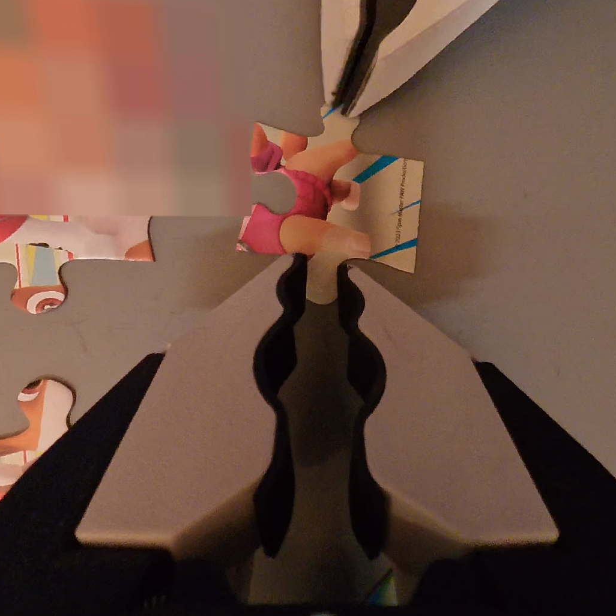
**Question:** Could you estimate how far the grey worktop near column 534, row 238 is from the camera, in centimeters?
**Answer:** Approximately 16.9 centimeters.

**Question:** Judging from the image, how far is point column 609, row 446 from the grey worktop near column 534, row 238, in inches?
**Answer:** Approximately 3.0 inches.

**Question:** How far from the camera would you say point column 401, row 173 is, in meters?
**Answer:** Approximately 0.164 meters.

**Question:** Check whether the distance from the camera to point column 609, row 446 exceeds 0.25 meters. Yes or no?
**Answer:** No.

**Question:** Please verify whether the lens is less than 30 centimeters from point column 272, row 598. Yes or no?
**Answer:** Yes.

